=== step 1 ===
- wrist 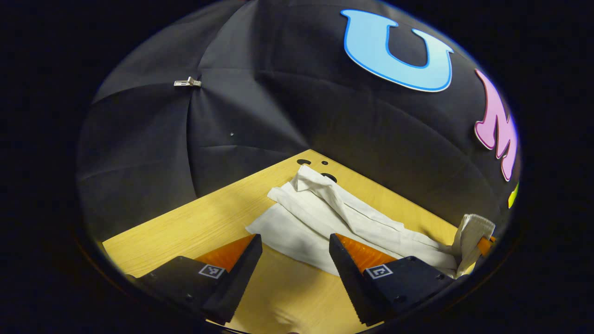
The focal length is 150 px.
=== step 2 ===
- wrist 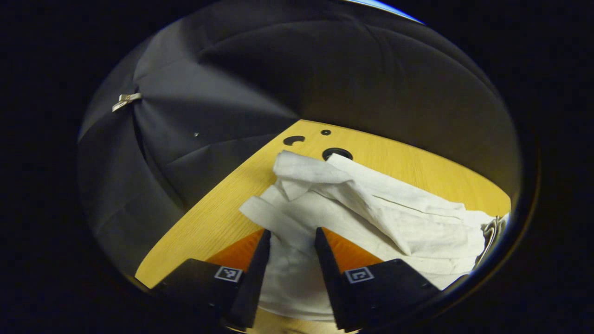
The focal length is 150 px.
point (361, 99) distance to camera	221 mm
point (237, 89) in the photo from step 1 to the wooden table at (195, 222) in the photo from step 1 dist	461 mm
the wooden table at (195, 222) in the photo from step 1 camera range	194 mm
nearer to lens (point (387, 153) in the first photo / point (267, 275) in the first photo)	Point (267, 275) in the first photo
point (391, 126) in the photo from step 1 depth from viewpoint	303 mm
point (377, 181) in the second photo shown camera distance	176 mm
